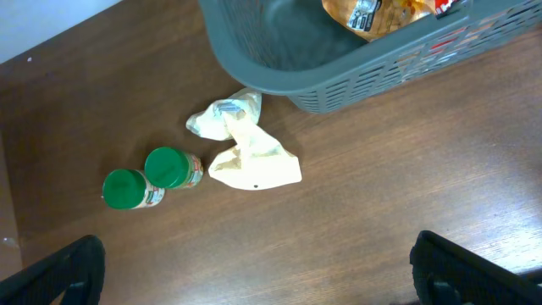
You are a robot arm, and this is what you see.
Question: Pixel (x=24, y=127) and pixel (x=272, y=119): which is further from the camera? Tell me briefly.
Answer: Pixel (x=24, y=127), by depth.

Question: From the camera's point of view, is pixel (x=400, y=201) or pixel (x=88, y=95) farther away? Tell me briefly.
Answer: Looks like pixel (x=88, y=95).

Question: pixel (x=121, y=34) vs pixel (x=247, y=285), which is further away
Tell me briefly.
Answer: Pixel (x=121, y=34) is further.

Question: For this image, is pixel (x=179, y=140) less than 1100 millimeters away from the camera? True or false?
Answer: True

